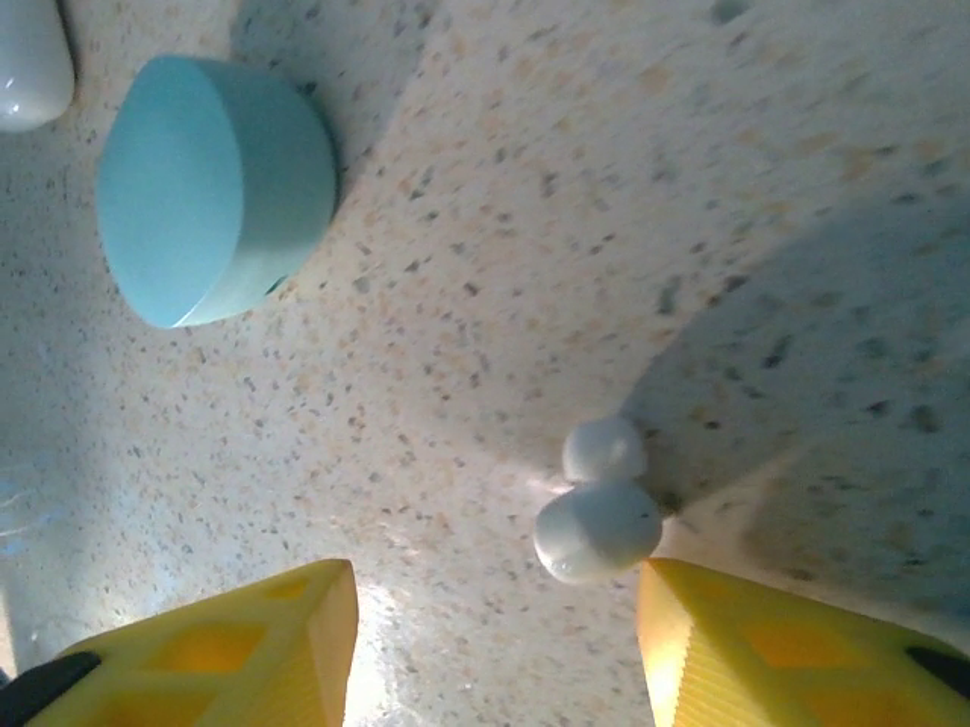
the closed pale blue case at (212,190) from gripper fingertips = 8 centimetres
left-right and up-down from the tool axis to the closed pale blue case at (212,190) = 5 centimetres to the left, 6 centimetres up
